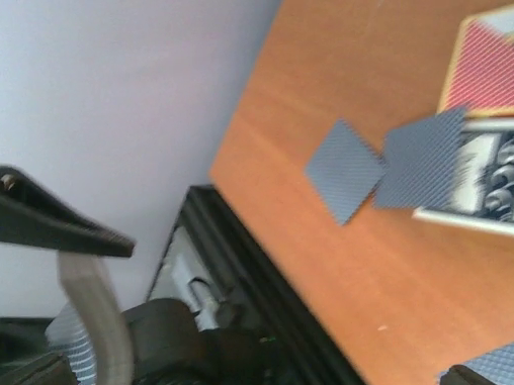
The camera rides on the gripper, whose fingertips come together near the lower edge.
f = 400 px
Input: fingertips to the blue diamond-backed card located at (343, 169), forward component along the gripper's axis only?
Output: Approximately 10.7 inches
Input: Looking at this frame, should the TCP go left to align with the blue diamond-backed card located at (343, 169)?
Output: No
